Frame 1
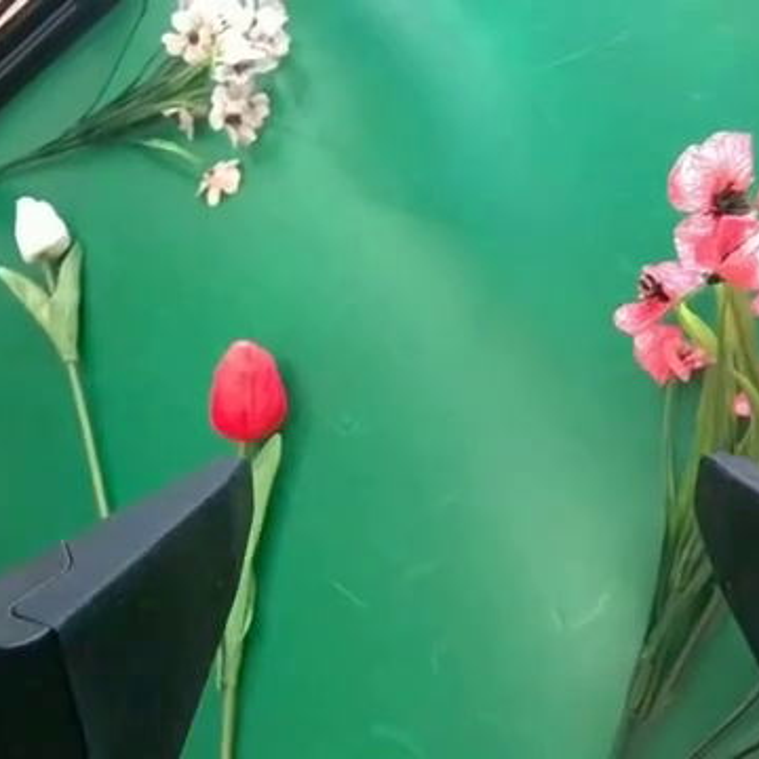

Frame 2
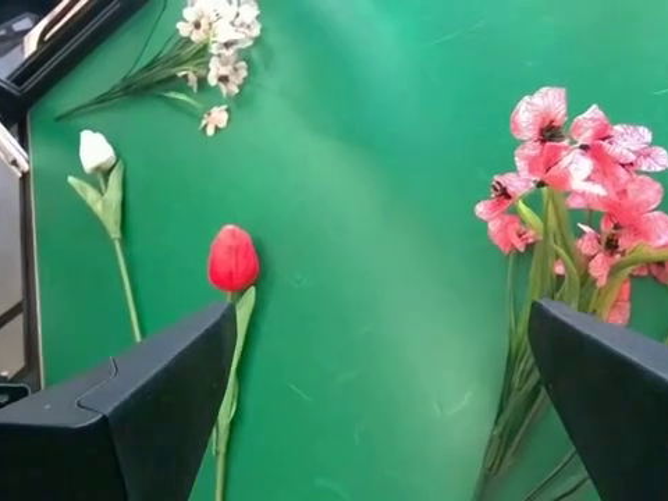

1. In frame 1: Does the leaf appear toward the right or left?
left
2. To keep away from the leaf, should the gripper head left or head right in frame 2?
right
